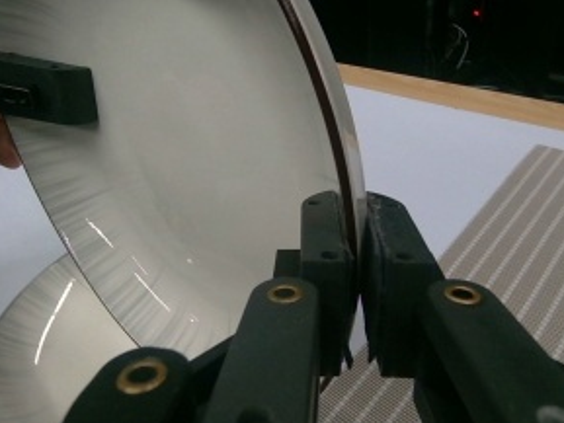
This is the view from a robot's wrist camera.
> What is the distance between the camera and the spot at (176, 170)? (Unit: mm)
177
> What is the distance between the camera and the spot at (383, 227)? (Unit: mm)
88
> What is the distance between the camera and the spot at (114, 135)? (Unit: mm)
188
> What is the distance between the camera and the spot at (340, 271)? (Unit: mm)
77
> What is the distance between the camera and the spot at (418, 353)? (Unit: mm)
74
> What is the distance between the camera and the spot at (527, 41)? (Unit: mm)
1492
